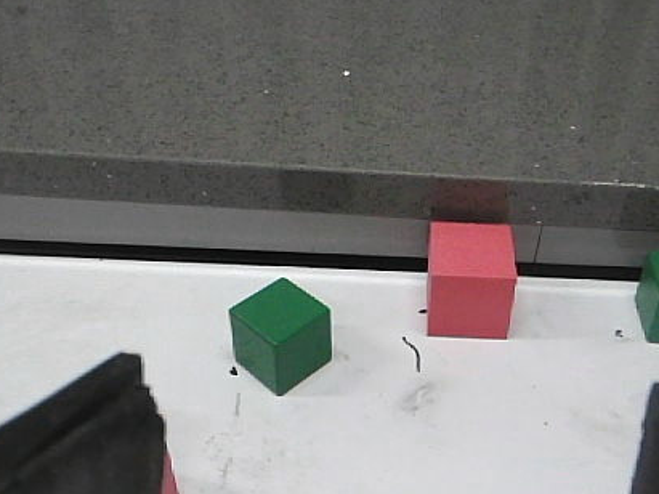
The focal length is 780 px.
Reading across the image the way English is read, which one comes earlier, the pink cube at x=470, y=289 or the green cube at x=281, y=324?
(A) the pink cube
(B) the green cube
B
Which side of the green cube at x=281, y=324 is the midpoint between the green cube at x=281, y=324 and the pink cube at x=470, y=289, right or left?
(A) left
(B) right
B
